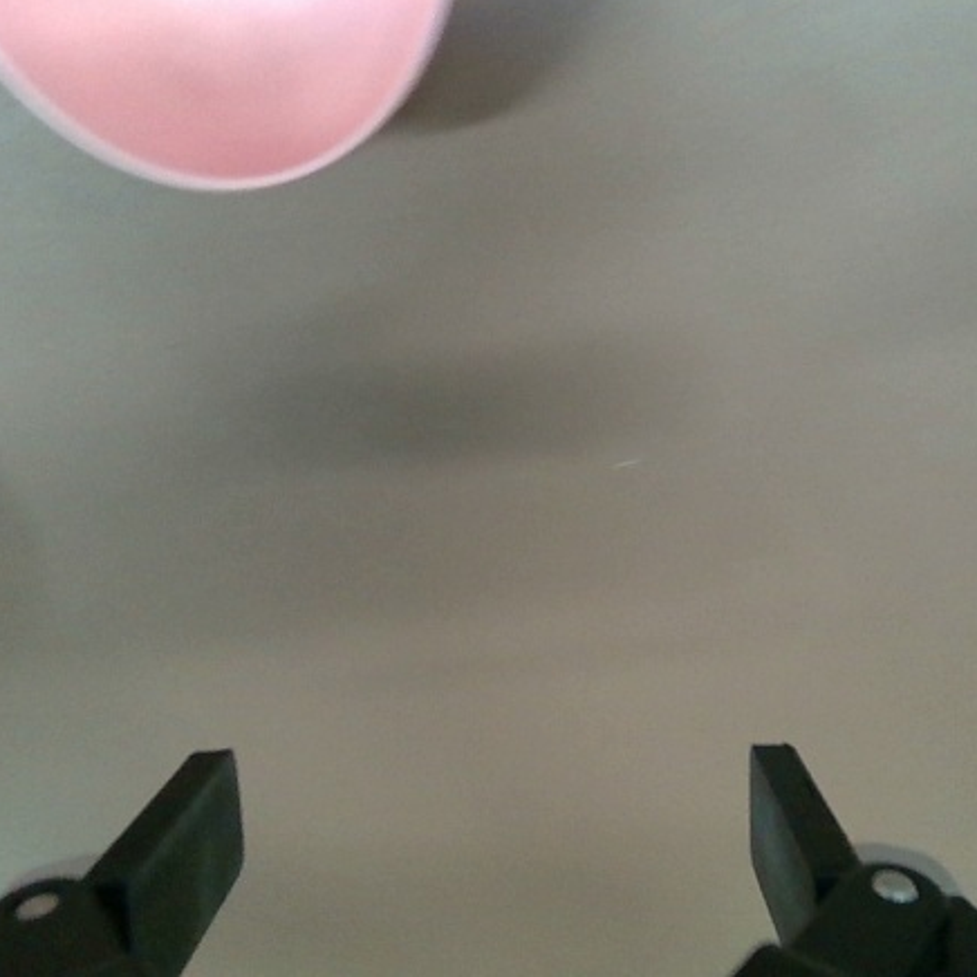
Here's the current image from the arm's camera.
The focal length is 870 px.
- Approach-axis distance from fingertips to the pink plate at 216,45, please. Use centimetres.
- 12.1 centimetres
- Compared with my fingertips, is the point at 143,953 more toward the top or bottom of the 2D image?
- bottom
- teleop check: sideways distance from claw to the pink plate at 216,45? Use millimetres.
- left 93 millimetres
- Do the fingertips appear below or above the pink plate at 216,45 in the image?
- below
